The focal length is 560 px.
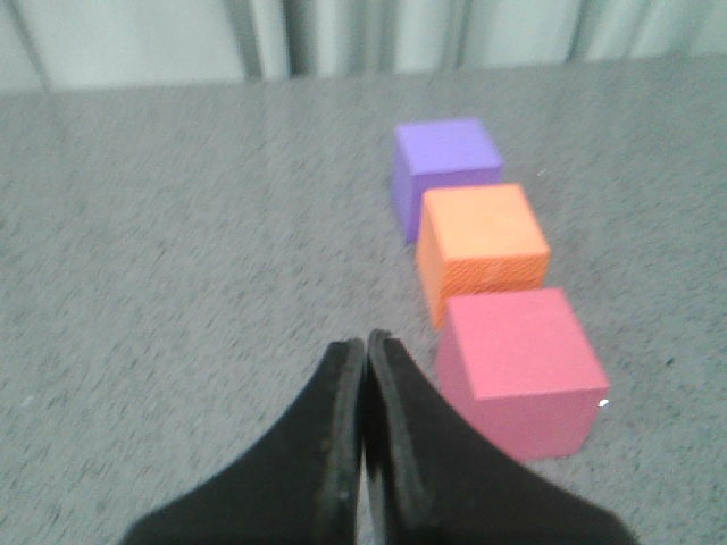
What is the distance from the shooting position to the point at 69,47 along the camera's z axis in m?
0.547

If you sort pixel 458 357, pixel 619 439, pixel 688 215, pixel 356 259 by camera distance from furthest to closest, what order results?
pixel 688 215, pixel 356 259, pixel 619 439, pixel 458 357

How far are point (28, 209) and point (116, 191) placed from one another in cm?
6.3

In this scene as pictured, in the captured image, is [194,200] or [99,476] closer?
[99,476]

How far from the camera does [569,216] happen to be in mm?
419

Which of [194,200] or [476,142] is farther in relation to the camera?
[194,200]

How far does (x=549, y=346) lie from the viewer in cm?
25.4

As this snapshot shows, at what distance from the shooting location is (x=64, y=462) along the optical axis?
27.4 cm

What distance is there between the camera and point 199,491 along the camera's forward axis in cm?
6.2

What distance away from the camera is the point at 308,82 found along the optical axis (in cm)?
58.3

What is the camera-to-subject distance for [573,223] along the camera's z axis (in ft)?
1.355

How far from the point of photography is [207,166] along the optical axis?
468mm

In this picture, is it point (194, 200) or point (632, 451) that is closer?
point (632, 451)

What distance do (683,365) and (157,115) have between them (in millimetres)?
473

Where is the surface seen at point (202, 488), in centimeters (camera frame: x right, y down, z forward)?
(-1.8, 2.7, 6.2)

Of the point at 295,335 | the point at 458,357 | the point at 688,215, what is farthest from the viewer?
the point at 688,215

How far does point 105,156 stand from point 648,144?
471 millimetres

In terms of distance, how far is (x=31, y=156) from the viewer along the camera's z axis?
1.574 ft

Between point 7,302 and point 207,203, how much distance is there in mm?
146

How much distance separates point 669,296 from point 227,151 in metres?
0.358

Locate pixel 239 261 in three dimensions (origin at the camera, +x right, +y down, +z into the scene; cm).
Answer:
(-8.6, 1.0, 38.2)

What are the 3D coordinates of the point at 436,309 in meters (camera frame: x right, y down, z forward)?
(0.043, 0.037, 0.329)

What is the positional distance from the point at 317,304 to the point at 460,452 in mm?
284
